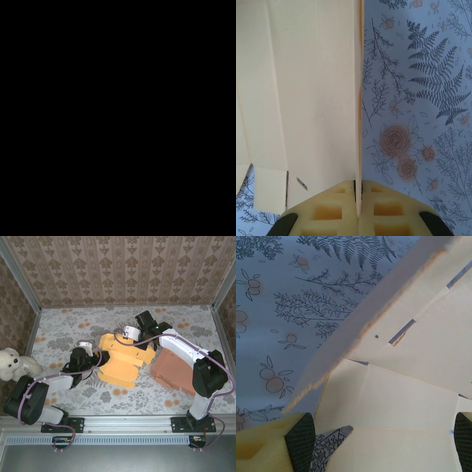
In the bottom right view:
The paper box near (427,343) sideways from the fingers: how far?
Right by 1.1 inches
What is the projected distance from the fingertips to the paper box near (427,343) along the approach direction?
2.8 inches
